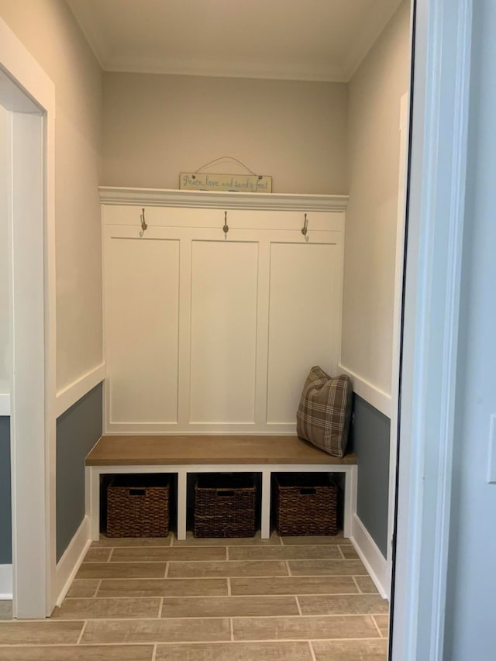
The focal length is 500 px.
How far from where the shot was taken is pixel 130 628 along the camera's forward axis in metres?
2.02

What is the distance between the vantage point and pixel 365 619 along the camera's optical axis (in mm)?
2111

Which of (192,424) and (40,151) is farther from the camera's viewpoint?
(192,424)

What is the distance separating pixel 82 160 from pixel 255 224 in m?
1.04

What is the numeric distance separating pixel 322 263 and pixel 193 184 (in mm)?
925

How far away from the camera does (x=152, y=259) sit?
304cm

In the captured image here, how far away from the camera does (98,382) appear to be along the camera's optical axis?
9.55 feet

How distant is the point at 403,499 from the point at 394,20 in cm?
218

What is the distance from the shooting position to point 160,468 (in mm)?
2766

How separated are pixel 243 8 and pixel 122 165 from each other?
1100 mm

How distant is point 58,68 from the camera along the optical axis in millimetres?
2152

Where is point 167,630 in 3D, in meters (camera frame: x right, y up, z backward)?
(-0.32, -1.20, -2.01)

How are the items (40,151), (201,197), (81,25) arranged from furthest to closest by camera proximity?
(201,197)
(81,25)
(40,151)

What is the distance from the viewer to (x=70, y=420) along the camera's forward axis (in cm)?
240

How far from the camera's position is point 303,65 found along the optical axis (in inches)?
117

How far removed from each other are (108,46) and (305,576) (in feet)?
9.82

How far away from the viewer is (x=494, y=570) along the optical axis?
944mm

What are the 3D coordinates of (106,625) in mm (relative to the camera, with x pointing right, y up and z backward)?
(-573, -1196, -2035)

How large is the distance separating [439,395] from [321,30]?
2403 mm

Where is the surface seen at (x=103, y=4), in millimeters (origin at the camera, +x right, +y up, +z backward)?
(-696, 1571, -2420)

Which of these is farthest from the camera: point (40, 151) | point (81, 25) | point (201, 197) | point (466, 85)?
point (201, 197)

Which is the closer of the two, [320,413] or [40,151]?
[40,151]

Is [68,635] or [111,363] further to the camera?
[111,363]
